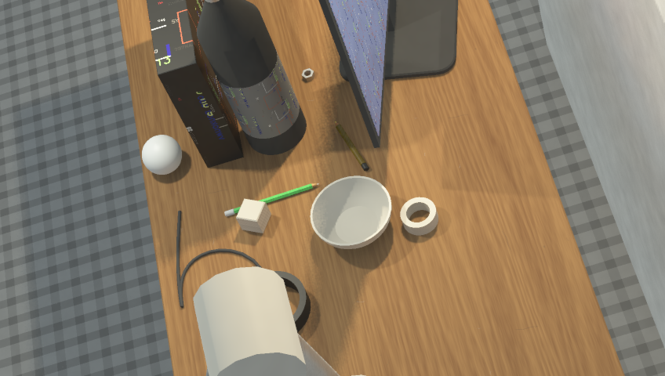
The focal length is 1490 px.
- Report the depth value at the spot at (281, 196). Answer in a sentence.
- The camera is 2.0m from the spot at (281, 196).
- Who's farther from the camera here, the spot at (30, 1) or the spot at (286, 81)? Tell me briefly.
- The spot at (30, 1), I'd say.
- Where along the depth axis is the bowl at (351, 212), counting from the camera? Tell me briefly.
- Depth: 2.0m.
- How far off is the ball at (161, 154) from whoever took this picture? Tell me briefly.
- Looks like 2.1m.
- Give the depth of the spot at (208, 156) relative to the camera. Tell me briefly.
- Depth: 2.1m.
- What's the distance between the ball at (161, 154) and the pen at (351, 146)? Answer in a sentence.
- It comes to 0.3m.
